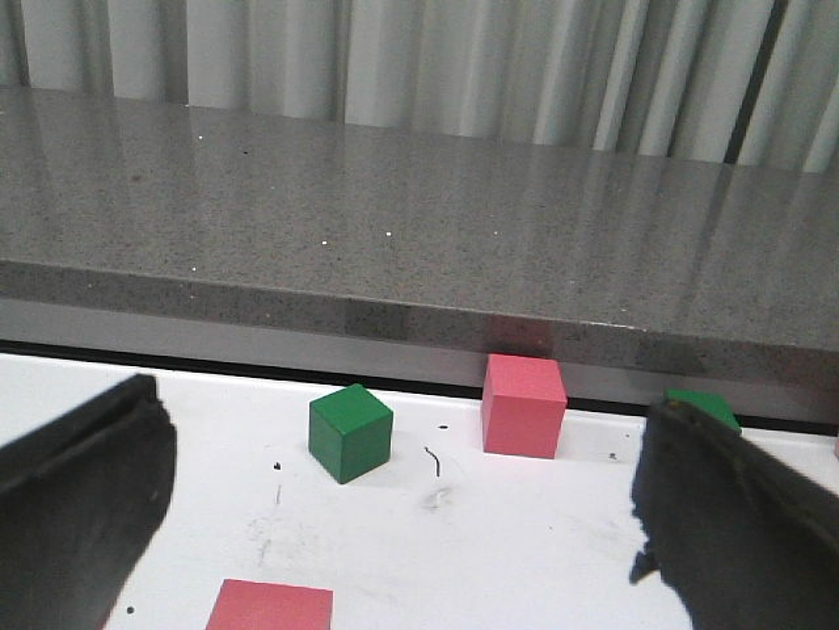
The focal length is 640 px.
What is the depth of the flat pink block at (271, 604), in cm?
32.3
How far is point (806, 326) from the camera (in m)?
0.593
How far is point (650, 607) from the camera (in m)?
0.422
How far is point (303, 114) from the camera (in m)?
1.129
